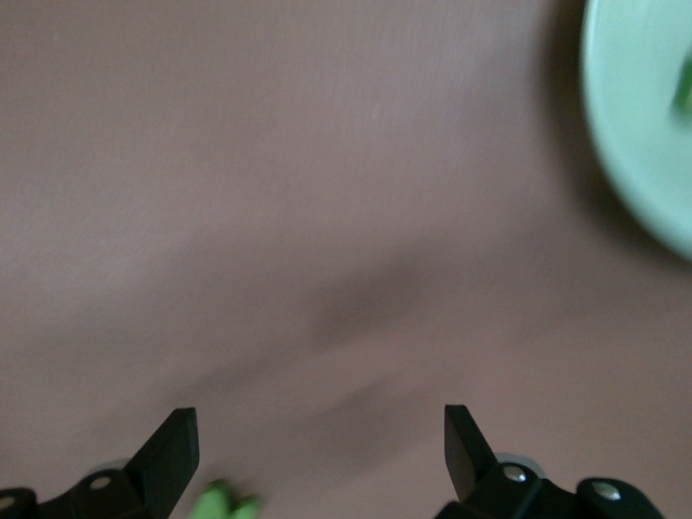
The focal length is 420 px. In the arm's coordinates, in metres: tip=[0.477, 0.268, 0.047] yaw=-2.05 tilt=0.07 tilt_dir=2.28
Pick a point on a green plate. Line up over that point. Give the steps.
Green plate: pixel (638, 40)
Going straight down, the gripper lands at: (329, 357)
Gap right in the image ≈ 0.140 m
Gap up in the image ≈ 0.148 m
Image right, in the arm's axes = (cos(yaw), sin(yaw)) = (cos(-2.05), sin(-2.05)) = (-0.461, -0.887)
Image up, in the arm's axes = (-sin(yaw), cos(yaw)) = (0.887, -0.461)
Move = gap right × image right + gap up × image up = 0.140 × (-0.461, -0.887) + 0.148 × (0.887, -0.461) = (0.067, -0.192) m
Goal = tip + move = (0.477, 0.268) + (0.067, -0.192) = (0.544, 0.076) m
Distance to move = √(0.067² + (-0.192)²) = 0.203 m
Lined up before moving (within 0.02 m)? 0.203 ≥ 0.02, so no
